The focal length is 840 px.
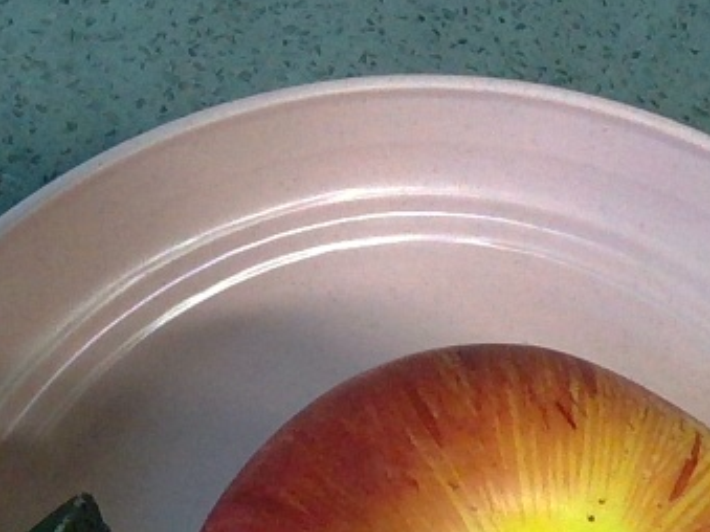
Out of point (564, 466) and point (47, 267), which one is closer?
point (564, 466)

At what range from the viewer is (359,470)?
0.08 m

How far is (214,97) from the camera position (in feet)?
0.60

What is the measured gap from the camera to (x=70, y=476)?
5.19 inches

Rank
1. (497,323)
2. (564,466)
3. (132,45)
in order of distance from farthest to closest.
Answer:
1. (132,45)
2. (497,323)
3. (564,466)

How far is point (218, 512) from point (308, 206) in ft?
0.26

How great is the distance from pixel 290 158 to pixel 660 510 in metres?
0.09

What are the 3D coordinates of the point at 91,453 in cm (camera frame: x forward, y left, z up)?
(13.3, 4.3, -3.0)

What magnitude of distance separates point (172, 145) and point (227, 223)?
0.052 feet

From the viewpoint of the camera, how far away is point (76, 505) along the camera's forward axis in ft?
0.29

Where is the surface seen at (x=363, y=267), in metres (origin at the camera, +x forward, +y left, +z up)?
(0.153, -0.002, 0.000)

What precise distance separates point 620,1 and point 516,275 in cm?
8.9

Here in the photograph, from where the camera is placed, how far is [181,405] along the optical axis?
0.14m

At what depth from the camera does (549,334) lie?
0.496ft

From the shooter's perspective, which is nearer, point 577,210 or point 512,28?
point 577,210

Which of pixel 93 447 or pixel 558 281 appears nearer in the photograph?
pixel 93 447

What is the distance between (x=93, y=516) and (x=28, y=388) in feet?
0.15

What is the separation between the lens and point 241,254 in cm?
14.7

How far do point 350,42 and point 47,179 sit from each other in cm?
7.3

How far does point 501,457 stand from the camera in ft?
0.25

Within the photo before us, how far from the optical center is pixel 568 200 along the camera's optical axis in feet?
0.51

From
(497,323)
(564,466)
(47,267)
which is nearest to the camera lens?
(564,466)

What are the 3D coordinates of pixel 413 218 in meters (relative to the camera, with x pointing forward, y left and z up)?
(0.155, -0.011, 0.008)
